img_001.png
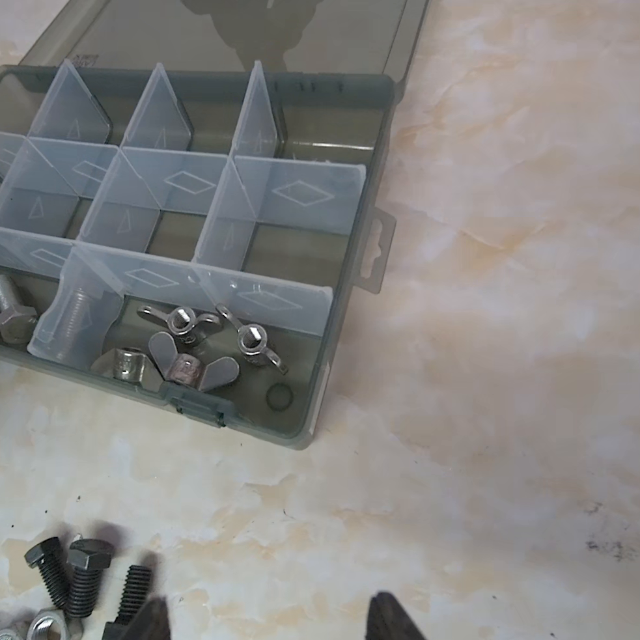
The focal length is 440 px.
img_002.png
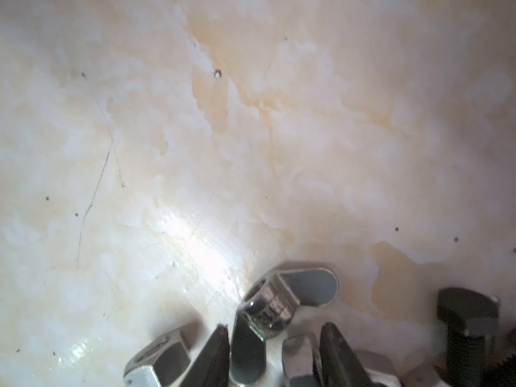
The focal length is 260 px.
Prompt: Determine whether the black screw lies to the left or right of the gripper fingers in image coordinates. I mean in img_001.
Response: left

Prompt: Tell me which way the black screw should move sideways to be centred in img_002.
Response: left

